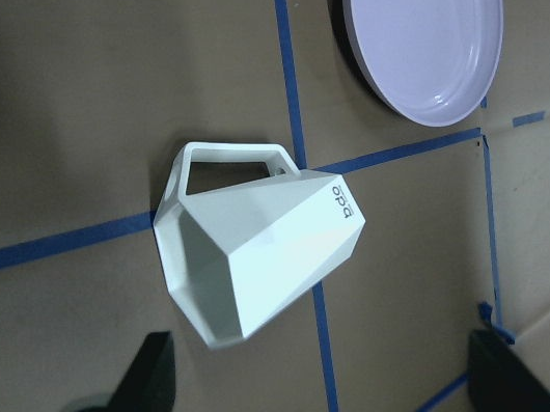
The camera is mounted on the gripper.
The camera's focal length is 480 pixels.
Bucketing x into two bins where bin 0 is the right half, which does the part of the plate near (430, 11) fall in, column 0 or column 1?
column 0
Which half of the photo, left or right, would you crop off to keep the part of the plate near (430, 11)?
left
